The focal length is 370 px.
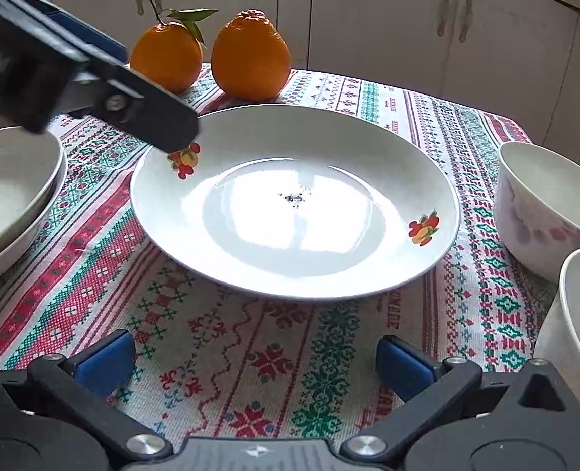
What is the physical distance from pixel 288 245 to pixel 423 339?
8.6 cm

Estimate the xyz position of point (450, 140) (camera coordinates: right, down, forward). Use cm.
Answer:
(15.7, -9.2, 33.3)

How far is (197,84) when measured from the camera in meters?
0.397

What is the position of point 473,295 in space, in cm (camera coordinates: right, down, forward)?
(10.0, 3.1, 18.4)

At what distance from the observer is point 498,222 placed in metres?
0.210

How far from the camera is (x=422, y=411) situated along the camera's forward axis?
6.8cm

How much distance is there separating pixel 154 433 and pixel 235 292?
11.8cm

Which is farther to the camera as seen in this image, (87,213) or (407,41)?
(407,41)

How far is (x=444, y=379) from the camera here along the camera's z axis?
82mm

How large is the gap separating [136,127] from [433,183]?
0.172 m

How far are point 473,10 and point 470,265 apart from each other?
90.2 centimetres

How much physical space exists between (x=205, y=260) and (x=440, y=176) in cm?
14.5

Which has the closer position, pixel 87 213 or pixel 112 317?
pixel 112 317

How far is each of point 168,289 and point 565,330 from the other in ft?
0.566

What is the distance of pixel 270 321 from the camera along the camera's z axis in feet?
0.539

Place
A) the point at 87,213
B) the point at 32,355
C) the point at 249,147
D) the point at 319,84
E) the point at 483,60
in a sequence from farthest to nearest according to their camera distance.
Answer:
the point at 483,60 → the point at 319,84 → the point at 249,147 → the point at 87,213 → the point at 32,355

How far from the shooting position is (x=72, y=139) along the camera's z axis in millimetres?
288

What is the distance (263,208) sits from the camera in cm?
22.4

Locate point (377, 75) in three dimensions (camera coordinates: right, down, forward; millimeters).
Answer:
(243, -435, 937)

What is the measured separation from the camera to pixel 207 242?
0.647 feet

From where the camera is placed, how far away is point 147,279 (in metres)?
0.173

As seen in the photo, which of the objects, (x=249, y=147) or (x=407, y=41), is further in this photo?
(x=407, y=41)

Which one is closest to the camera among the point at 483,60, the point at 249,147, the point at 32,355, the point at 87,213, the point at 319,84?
the point at 32,355
